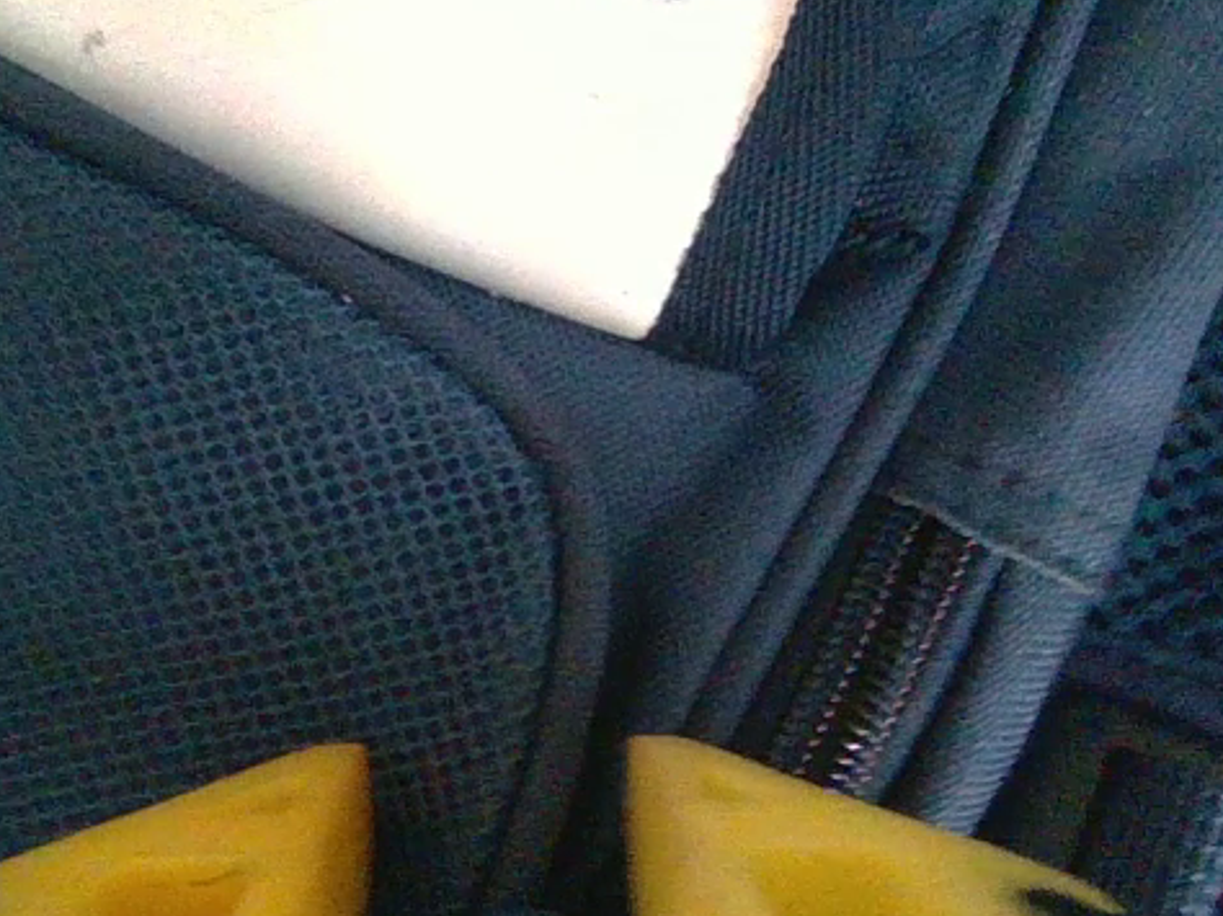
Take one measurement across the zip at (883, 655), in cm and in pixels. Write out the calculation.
Real span ≈ 1.1 cm
Edges: (820, 626), (925, 674)
Span in the image = √((925 - 820)² + (674 - 626)²) = 115 px
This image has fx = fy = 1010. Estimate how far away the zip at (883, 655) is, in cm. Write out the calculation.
Distance = focal length × real span / span in the image = 1010 × 1.1 / 115 = 9.7 cm
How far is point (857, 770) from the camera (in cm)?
9.5
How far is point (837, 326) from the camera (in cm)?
10.1
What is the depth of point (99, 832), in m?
0.07
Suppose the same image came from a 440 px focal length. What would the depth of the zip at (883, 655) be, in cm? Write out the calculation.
Distance = focal length × real span / span in the image = 440 × 1.1 / 115 = 4.2 cm
